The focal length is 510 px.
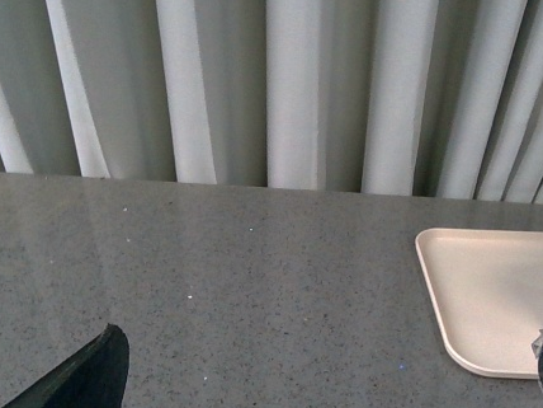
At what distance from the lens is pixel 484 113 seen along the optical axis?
62.6 centimetres

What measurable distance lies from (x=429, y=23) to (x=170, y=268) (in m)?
0.401

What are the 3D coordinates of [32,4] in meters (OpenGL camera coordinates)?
(-0.294, 0.244, -0.643)

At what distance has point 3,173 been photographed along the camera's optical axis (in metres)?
0.754

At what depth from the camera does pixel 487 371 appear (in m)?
0.399

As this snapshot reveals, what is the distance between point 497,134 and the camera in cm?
64.8

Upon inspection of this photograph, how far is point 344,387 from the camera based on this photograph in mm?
393

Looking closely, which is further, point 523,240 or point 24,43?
point 24,43

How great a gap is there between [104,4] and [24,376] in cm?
43.7

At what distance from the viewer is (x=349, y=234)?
23.82 inches

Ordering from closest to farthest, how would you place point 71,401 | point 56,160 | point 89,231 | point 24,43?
point 71,401
point 89,231
point 24,43
point 56,160

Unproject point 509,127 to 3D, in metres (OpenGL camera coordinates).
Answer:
(0.297, 0.095, -0.630)

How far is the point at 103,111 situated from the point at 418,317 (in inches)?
18.66

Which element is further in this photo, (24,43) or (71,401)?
(24,43)

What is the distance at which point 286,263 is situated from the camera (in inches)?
21.63

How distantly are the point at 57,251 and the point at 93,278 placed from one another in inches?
3.04

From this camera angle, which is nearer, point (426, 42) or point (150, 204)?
point (426, 42)

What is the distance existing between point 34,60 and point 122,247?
0.297m

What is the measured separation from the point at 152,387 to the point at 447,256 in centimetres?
34.7

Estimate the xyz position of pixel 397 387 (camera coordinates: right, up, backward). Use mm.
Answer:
(101, -146, -393)

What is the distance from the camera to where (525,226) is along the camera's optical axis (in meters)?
0.623

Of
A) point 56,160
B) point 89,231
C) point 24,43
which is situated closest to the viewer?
point 89,231

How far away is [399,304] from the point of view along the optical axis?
0.486 meters
